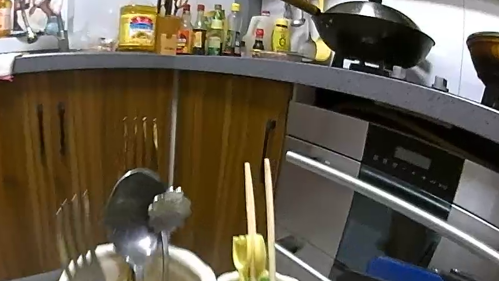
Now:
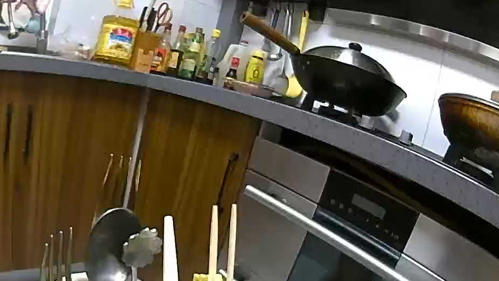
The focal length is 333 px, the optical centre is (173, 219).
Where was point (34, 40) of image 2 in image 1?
[55, 41]
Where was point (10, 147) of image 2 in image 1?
[46, 146]
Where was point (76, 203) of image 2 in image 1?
hidden
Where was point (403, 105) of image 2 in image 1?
[433, 54]
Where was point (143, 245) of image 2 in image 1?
[170, 207]
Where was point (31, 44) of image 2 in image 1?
[53, 45]
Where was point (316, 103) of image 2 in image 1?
[346, 62]
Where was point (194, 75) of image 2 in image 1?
[221, 52]
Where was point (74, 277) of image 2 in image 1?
[100, 249]
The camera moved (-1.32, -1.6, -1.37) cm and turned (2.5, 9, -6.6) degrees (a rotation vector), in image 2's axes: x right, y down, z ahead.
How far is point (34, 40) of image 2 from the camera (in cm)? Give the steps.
Same point in image 1: (55, 41)
Lens distortion: too large to triangulate
Depth ≈ 109.7 cm
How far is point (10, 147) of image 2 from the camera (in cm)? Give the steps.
Same point in image 1: (46, 146)
Lens distortion: too large to triangulate
Depth ≈ 86.6 cm
